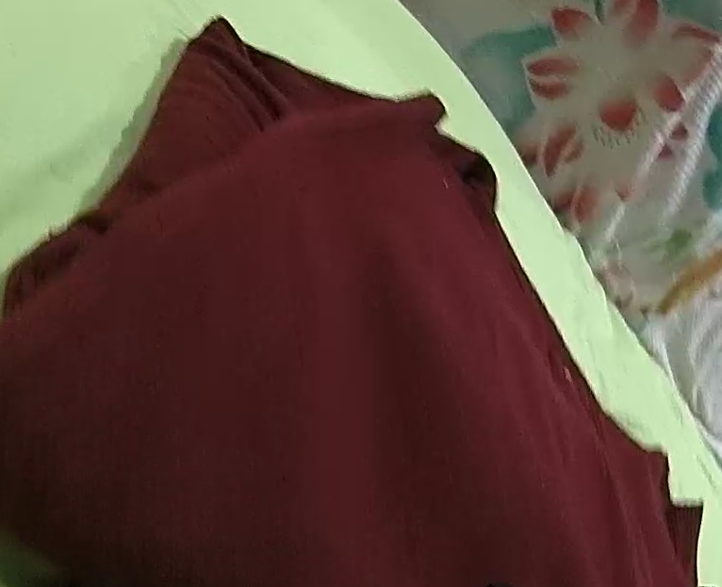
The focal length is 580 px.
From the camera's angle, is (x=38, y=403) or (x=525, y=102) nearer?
(x=38, y=403)

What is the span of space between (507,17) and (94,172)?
1.259ft

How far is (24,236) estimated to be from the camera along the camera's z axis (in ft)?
0.426

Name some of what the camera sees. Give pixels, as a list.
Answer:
- dark red garment (305, 386)

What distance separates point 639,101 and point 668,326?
0.843 ft

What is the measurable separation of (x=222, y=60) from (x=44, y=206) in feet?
0.337

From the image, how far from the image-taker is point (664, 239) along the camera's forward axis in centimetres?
52.7

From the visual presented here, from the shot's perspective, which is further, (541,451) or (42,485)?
(541,451)

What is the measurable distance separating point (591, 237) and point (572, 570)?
1.347 ft

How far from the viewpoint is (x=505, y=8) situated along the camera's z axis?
1.388 ft

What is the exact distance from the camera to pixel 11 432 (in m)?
0.085

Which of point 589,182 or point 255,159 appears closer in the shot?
point 255,159

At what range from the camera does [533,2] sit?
0.416m

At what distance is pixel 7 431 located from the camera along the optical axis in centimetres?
8.5

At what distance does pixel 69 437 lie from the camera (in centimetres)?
9.1

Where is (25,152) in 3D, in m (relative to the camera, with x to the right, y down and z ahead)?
(-0.090, -0.045, 0.142)

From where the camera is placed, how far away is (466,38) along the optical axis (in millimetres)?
443

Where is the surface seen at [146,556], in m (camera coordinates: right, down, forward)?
(-0.039, 0.046, 0.092)
